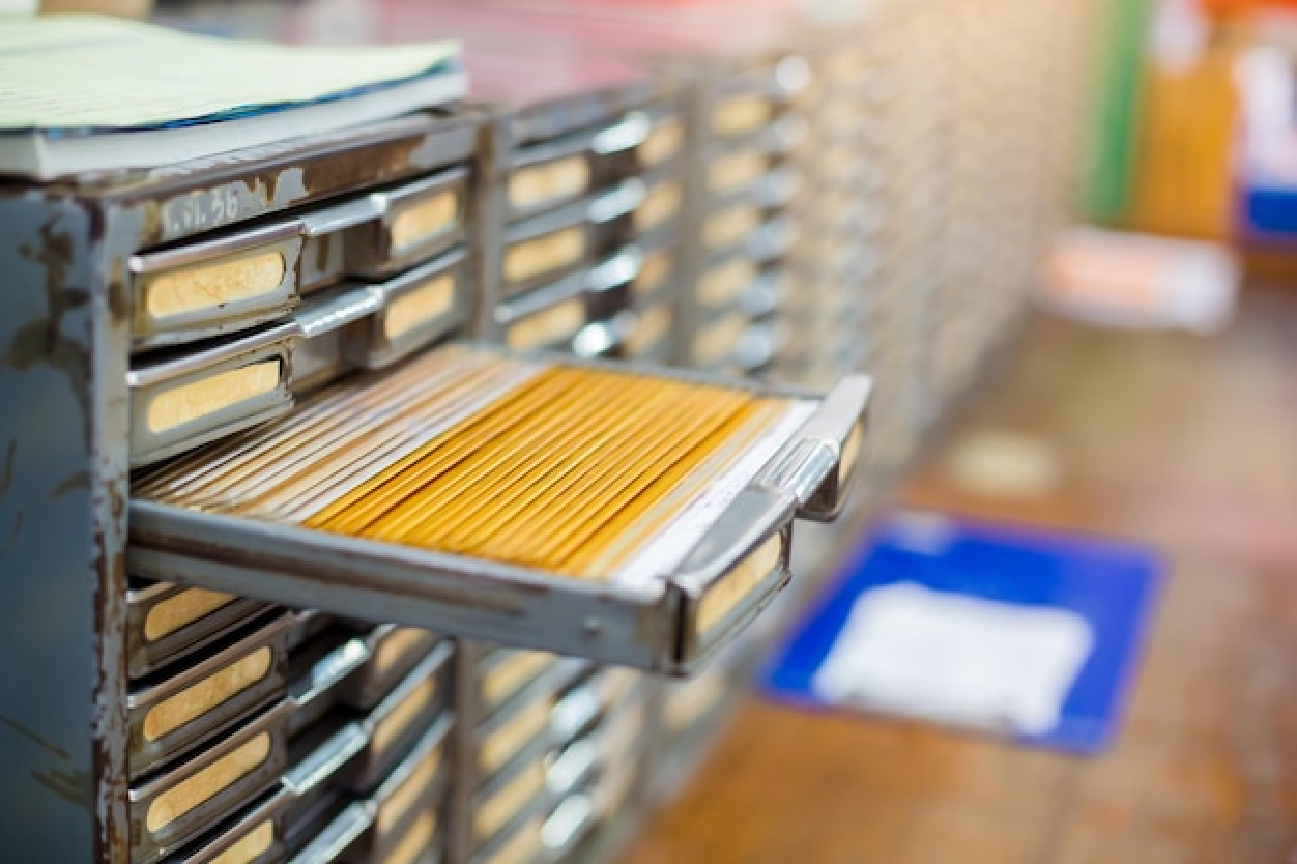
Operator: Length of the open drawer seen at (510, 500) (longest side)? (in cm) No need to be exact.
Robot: 36 centimetres
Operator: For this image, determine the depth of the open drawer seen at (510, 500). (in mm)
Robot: 1441 millimetres
